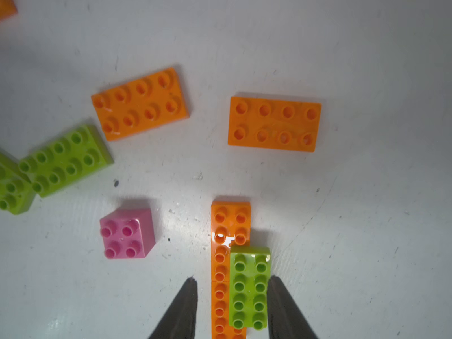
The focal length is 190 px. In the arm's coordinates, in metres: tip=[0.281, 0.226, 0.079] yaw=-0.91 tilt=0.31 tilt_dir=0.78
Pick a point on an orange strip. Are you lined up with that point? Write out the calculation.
Orange strip: at (220, 263)
Where the gripper would land: (221, 233)
Offset right in the image ≈ -0.001 m
Offset up in the image ≈ -0.024 m
Image right, in the arm's axes = (cos(yaw), sin(yaw)) = (cos(-0.91), sin(-0.91)) = (0.614, -0.790)
Image up, in the arm's axes = (-sin(yaw), cos(yaw)) = (0.790, 0.614)
Move = offset right * image right + offset up * image up = -0.001 * (0.614, -0.790) + (-0.024) * (0.790, 0.614) = (-0.020, -0.014) m
Goal = tip + move = (0.281, 0.226) + (-0.020, -0.014) = (0.261, 0.212) m
Distance to move = sqrt((-0.020)^2 + (-0.014)^2) = 0.024 m
Lined up (within 0.02 m)? 0.024 >= 0.02, so no
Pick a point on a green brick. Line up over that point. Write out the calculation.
Green brick: at (249, 287)
Where the gripper would land: (221, 233)
Offset right in the image ≈ 0.022 m
Offset up in the image ≈ -0.039 m
Image right, in the arm's axes = (cos(yaw), sin(yaw)) = (cos(-0.91), sin(-0.91)) = (0.614, -0.790)
Image up, in the arm's axes = (-sin(yaw), cos(yaw)) = (0.790, 0.614)
Move = offset right * image right + offset up * image up = 0.022 * (0.614, -0.790) + (-0.039) * (0.790, 0.614) = (-0.017, -0.041) m
Goal = tip + move = (0.281, 0.226) + (-0.017, -0.041) = (0.264, 0.185) m
Distance to move = sqrt((-0.017)^2 + (-0.041)^2) = 0.044 m
Lined up before moving (within 0.02 m)? 0.044 >= 0.02, so no
